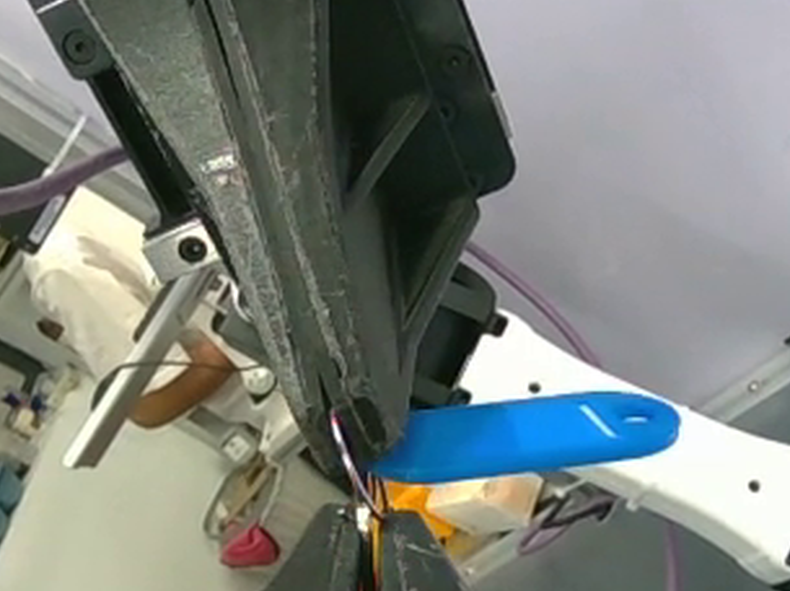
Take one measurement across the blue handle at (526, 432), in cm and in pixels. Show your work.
Actual size ≈ 1.1 cm
Edge pixels: (523, 399), (531, 471)
Size in the image = √((531 − 523)² + (471 − 399)²) = 72 px
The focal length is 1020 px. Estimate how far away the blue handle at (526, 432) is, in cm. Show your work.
Distance from the camera = focal length × actual size / size in the image = 1020 × 1.1 / 72 = 15.6 cm
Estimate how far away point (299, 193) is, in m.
0.143
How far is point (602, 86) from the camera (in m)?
0.674
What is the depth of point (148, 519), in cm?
283.8
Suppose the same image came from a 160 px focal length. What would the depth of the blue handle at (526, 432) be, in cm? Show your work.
Distance from the camera = focal length × actual size / size in the image = 160 × 1.1 / 72 = 2.4 cm
